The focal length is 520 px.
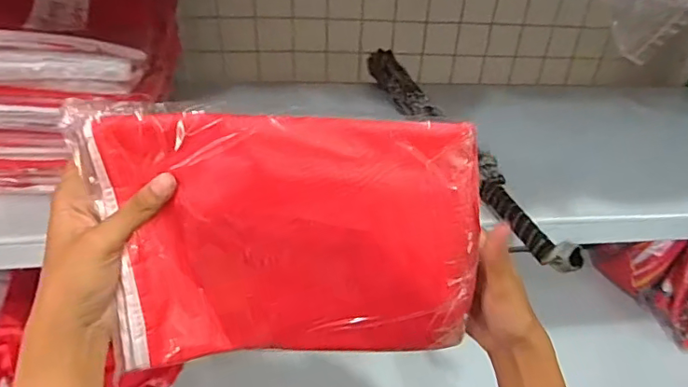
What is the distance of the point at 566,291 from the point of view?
904mm

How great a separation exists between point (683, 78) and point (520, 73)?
0.302 metres

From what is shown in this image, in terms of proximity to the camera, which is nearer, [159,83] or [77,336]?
[77,336]

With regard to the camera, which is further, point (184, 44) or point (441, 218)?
point (184, 44)

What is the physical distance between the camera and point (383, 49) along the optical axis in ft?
2.623

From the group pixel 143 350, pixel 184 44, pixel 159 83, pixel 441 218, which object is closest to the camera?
pixel 441 218

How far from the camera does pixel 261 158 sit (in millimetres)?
339

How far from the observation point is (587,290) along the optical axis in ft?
2.917

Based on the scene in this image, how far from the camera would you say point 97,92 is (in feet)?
1.605

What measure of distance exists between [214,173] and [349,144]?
91 millimetres

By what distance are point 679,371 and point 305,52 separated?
0.787 meters

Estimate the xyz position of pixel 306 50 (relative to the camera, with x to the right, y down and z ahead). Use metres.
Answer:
(-0.053, -0.209, 0.793)

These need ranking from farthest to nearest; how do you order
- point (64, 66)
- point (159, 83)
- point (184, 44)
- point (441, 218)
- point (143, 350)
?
point (184, 44) → point (159, 83) → point (64, 66) → point (143, 350) → point (441, 218)

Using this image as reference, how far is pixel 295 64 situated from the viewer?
2.640 ft

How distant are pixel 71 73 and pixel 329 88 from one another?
1.255 feet

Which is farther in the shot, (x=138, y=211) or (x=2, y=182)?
(x=2, y=182)

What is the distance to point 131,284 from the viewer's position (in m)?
0.357

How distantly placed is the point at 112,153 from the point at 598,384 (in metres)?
0.867

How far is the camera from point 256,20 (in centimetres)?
76.5

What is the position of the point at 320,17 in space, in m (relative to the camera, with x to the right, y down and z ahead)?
(-0.031, -0.251, 0.768)

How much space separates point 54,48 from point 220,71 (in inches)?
13.18

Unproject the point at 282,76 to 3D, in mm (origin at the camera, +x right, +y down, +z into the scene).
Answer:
(-91, -175, 812)

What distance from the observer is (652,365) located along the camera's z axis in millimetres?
825
